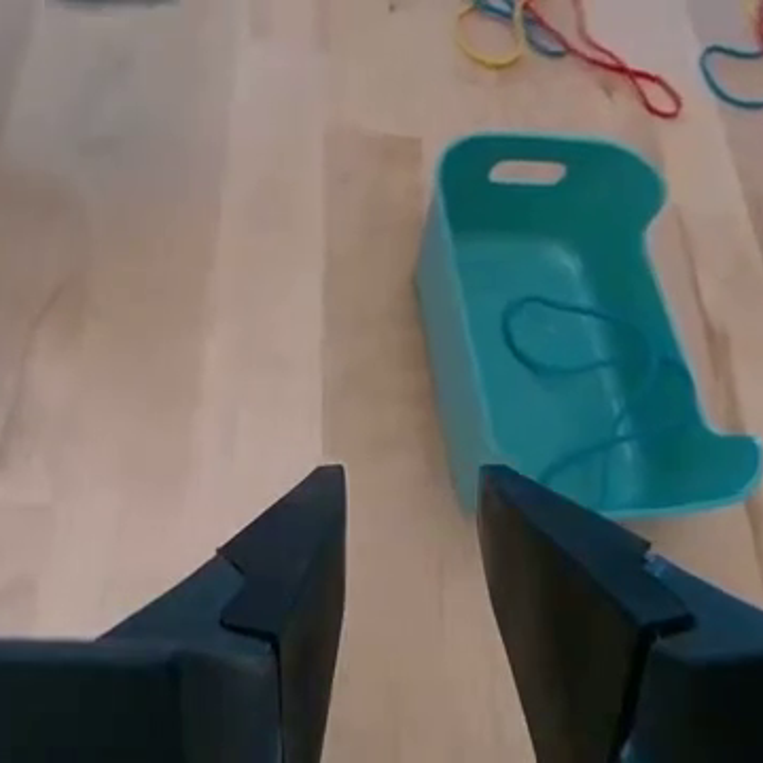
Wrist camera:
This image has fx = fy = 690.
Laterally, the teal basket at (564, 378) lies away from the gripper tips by 8 centimeters right.
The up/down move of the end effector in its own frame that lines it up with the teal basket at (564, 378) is 4 centimeters down.
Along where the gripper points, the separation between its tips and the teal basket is 19 centimeters.
